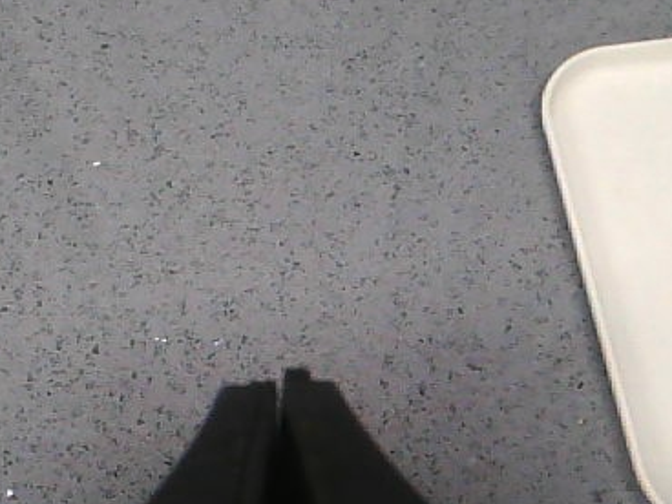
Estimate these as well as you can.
Estimate depth: the spot at pixel (610, 247).
39.6 centimeters.
Estimate depth: the spot at pixel (145, 161).
41.6 centimeters.
Estimate depth: the spot at pixel (577, 10).
44.9 centimeters.
Estimate depth: the spot at pixel (579, 225).
39.1 centimeters.
Estimate depth: the spot at pixel (249, 50).
44.2 centimeters.
